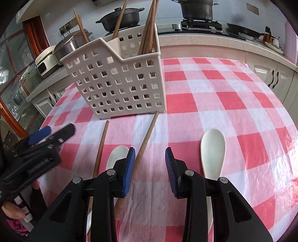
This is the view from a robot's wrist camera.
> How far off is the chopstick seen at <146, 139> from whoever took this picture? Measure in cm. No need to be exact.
approximately 18 cm
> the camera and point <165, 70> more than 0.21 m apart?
yep
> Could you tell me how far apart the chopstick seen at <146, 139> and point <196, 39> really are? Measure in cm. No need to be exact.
approximately 39 cm
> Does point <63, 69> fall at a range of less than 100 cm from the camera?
yep
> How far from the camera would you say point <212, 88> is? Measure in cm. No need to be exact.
approximately 23 cm
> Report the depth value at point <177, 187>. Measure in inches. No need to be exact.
approximately 3 in
